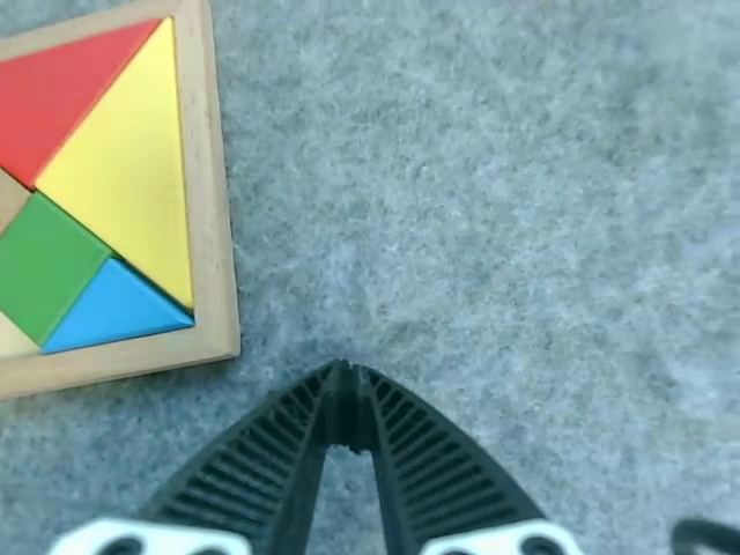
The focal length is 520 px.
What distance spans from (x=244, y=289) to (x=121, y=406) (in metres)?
0.049

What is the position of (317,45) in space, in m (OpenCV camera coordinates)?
(-0.022, -0.075, 0.169)

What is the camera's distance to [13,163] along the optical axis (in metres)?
0.164

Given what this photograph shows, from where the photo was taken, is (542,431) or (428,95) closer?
(542,431)

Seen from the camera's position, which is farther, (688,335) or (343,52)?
(343,52)

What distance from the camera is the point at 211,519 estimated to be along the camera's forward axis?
82mm

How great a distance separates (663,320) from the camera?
136 mm

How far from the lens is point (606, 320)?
139mm

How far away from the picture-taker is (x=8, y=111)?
16.9 centimetres

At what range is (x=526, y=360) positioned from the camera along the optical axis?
0.139 m

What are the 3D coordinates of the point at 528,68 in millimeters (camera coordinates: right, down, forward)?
(43, -63, 156)

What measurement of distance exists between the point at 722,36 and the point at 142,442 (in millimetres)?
204

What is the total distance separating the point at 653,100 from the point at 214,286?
13.5 cm

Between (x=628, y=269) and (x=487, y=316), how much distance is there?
0.039m

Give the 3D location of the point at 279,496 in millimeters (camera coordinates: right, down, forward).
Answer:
(-18, 36, 87)

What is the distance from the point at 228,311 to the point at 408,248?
5.4 cm

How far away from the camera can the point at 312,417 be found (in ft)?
0.356

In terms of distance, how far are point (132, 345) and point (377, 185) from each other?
0.083m

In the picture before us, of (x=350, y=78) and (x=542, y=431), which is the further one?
(x=350, y=78)

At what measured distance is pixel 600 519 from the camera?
0.129 metres

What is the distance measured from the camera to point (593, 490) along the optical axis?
13.1cm
